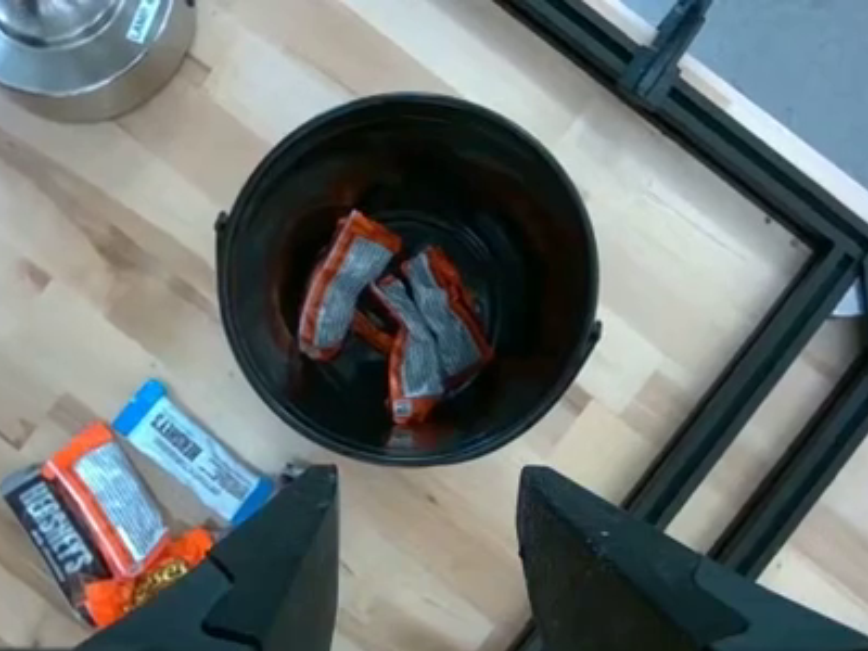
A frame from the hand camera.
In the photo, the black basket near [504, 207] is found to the right of the gripper.
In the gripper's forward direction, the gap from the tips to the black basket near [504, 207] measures 25.3 cm.
